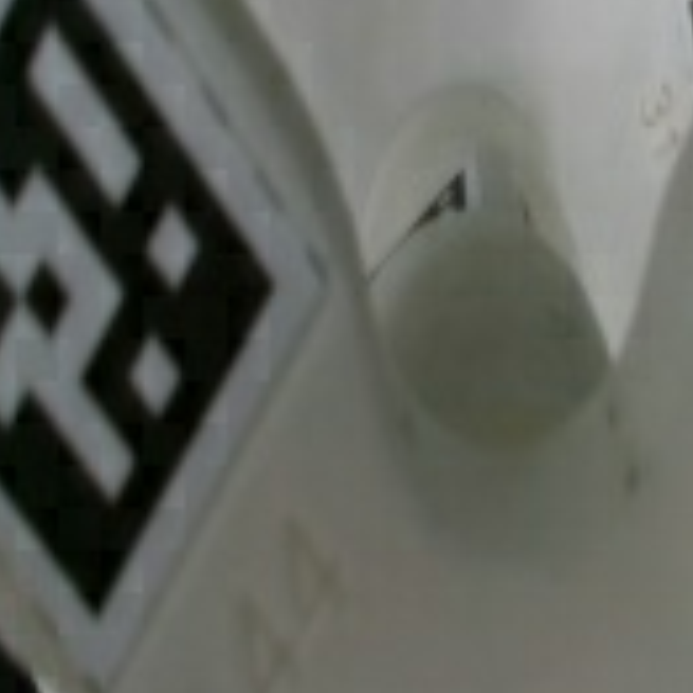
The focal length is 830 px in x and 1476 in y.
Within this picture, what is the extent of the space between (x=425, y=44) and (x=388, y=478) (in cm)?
11.6

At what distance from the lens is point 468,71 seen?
16.5cm

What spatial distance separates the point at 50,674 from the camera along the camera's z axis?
2.39 inches

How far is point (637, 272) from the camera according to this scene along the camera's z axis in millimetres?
170

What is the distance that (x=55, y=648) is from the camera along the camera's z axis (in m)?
0.060

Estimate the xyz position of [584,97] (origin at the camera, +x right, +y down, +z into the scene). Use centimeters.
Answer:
(4.8, -2.8, 16.4)

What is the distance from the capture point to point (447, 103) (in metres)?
0.164

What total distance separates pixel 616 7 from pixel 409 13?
41 mm

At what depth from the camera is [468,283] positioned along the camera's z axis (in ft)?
0.307

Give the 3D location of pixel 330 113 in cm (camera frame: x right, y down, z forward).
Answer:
(-0.3, -2.7, 17.0)

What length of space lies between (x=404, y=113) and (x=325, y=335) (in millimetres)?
117

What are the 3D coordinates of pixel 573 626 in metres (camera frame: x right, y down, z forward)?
(0.016, 0.011, 0.059)

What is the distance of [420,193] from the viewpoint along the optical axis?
0.125m

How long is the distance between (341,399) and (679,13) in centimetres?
12.8

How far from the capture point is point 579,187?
0.167 m

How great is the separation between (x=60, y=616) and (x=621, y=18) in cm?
13.2

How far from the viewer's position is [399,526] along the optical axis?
0.058 m
